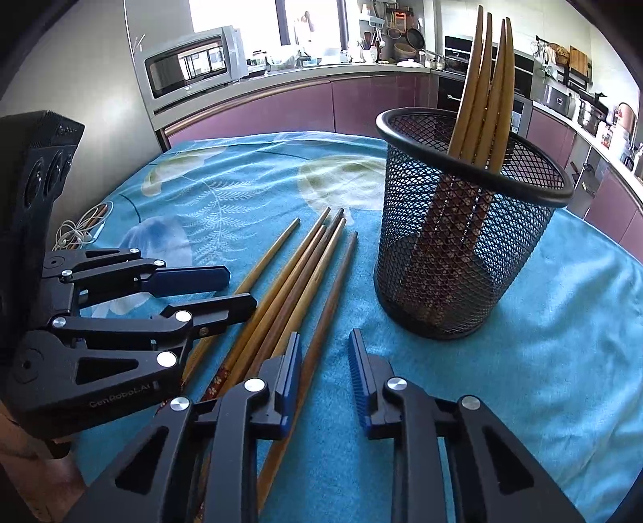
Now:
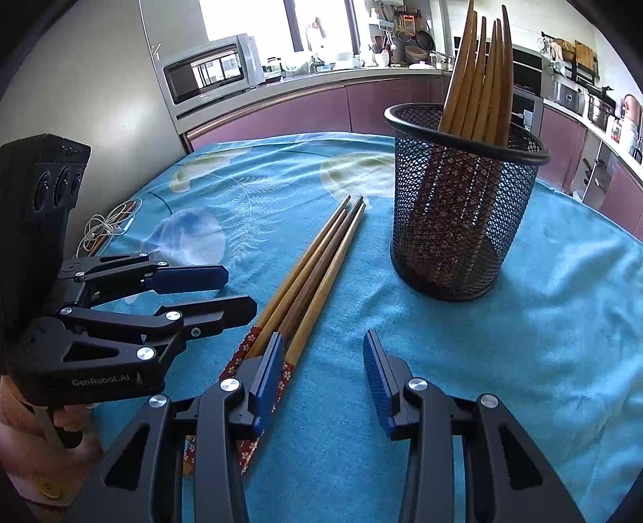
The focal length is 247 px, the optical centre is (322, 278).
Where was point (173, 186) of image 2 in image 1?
[144, 189]
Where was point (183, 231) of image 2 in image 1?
[150, 243]
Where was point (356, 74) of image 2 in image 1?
[342, 70]
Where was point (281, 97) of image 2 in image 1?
[265, 91]
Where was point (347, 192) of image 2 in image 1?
[327, 202]
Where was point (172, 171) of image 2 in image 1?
[146, 172]
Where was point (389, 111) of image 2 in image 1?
[381, 118]
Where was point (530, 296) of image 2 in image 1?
[525, 329]
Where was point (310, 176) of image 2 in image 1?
[286, 182]
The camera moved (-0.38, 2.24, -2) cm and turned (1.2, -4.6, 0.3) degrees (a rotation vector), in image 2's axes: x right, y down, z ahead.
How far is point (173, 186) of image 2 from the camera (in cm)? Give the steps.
Match in image 1: (144, 189)
Lens distortion: too large to triangulate
Depth: about 33.9 cm
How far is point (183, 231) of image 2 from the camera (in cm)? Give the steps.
Match in image 1: (150, 243)
Lens distortion: too large to triangulate
Depth: about 23.9 cm
